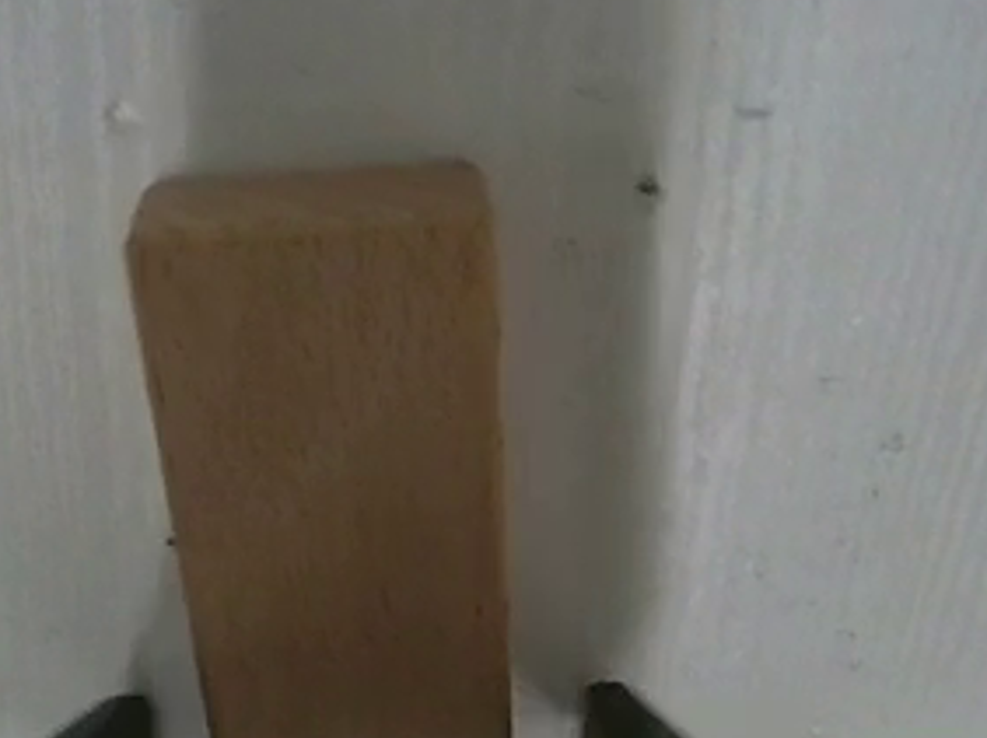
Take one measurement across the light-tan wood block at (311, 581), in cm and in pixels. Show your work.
True span ≈ 2.9 cm
Opposite edges: (188, 591), (502, 568)
Span in pixels = sqrt((502 - 188)^2 + (591 - 568)^2) = 315 px
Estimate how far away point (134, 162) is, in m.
0.119
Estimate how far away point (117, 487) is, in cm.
13.6
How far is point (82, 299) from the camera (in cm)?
12.6
